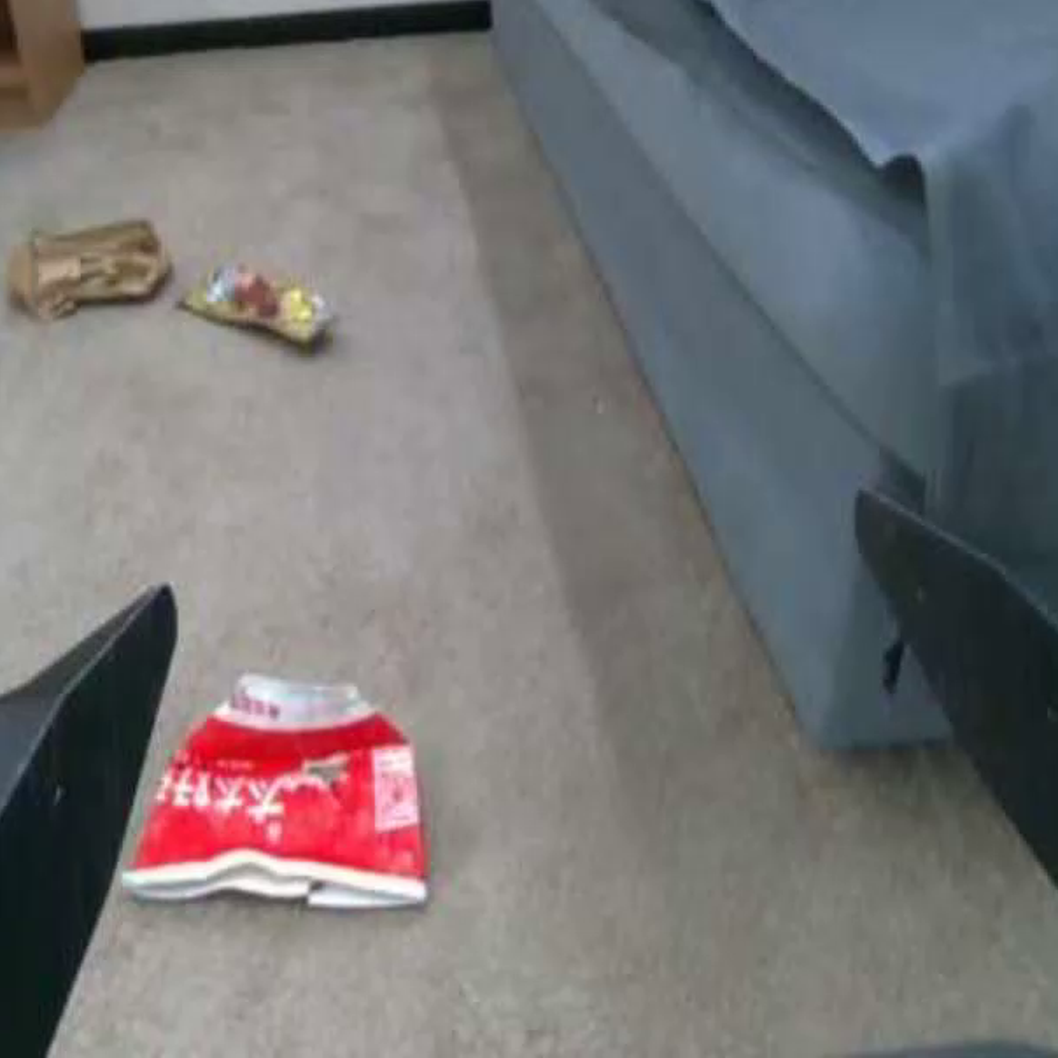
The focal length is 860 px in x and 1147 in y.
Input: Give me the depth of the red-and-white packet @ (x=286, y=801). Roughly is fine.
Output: 20 in.
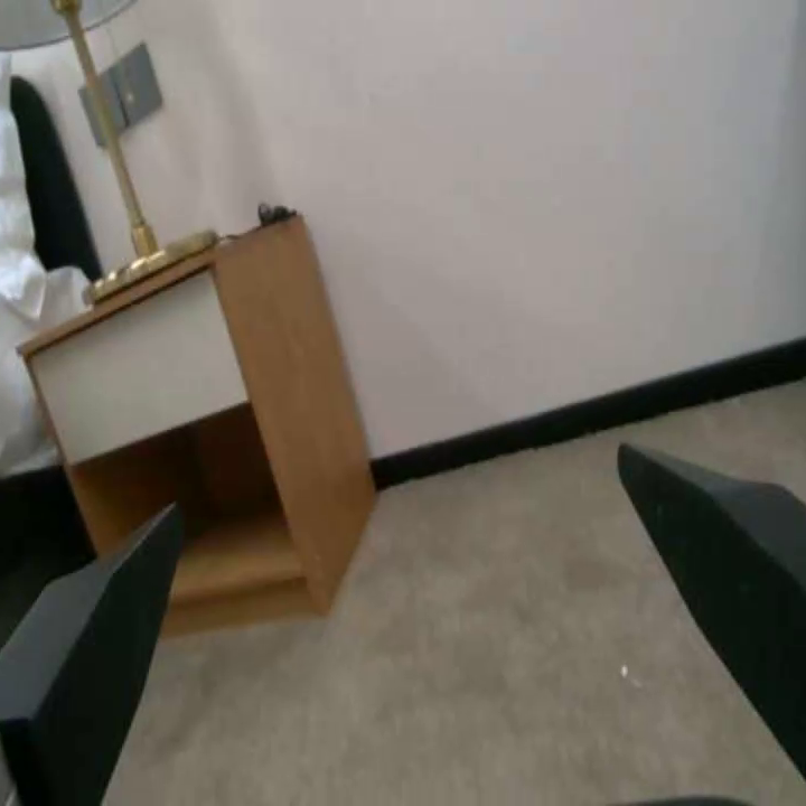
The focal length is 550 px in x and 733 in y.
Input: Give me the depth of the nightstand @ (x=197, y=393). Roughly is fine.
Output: 30 in.
